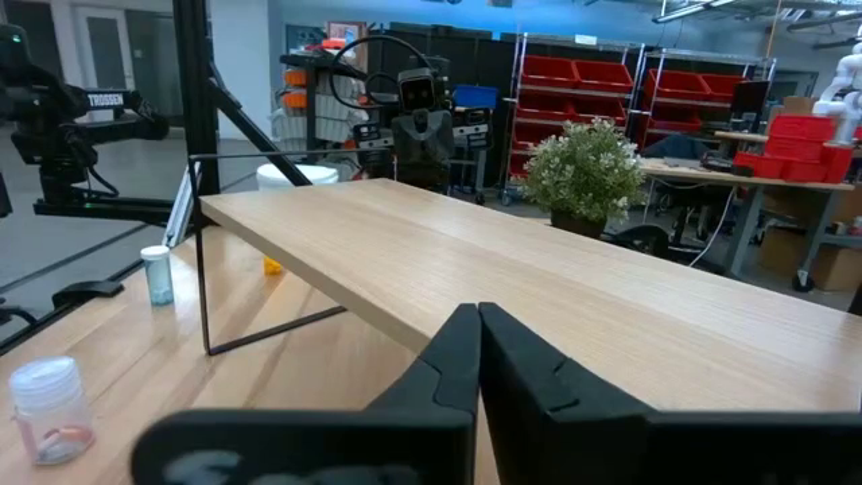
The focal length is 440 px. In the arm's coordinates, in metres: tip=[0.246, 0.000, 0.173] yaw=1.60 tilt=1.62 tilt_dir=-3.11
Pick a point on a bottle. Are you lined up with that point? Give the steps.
Bottle: pixel (51, 411)
Spot straight below the gripper: (460, 445)
Gap right in the picture ≈ -0.233 m
Gap up in the picture ≈ 0.120 m
Picture right, in the arm's axes = (cos(yaw), sin(yaw)) = (cos(1.60), sin(1.60)) = (-0.029, 1.000)
Picture up, in the arm's axes = (-sin(yaw), cos(yaw)) = (-1.000, -0.029)
Move = gap right · picture right + gap up · picture up = -0.233 · (-0.029, 1.000) + 0.120 · (-1.000, -0.029) = (-0.113, -0.236) m
New position = tip + move = (0.246, 0.000) + (-0.113, -0.236) = (0.133, -0.236) m
Length of the move = √((-0.113)² + (-0.236)²) = 0.262 m
Lined up (within 0.02 m)? 0.262 ≥ 0.02, so no
